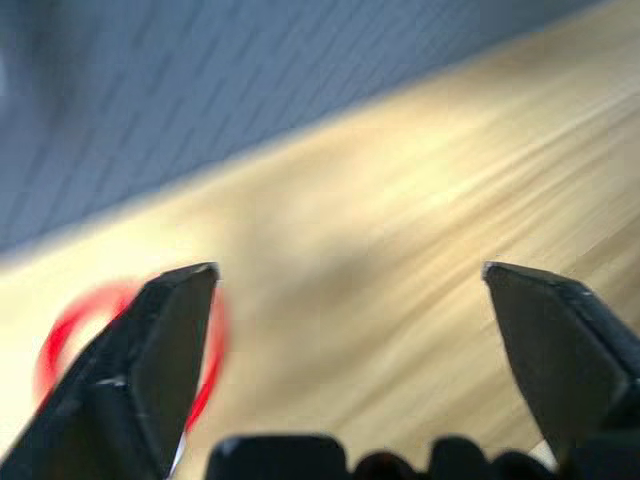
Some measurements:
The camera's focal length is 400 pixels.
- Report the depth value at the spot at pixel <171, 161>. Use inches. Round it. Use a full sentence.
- Relative to the camera, the spot at pixel <171, 161> sits at a depth of 10 in.
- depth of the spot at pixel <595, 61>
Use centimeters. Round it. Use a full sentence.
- Measured from the camera, the spot at pixel <595, 61> is 33 cm away.
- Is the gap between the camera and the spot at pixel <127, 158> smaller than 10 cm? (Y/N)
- N.
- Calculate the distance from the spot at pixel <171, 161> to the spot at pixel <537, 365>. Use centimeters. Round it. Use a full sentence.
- The 3D distance between the spot at pixel <171, 161> and the spot at pixel <537, 365> comes to 23 cm.
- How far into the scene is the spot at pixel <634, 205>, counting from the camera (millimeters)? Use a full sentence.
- From the lens, the spot at pixel <634, 205> is about 262 mm away.
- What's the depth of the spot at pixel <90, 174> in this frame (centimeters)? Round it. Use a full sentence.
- The camera sees the spot at pixel <90, 174> at a depth of 22 cm.
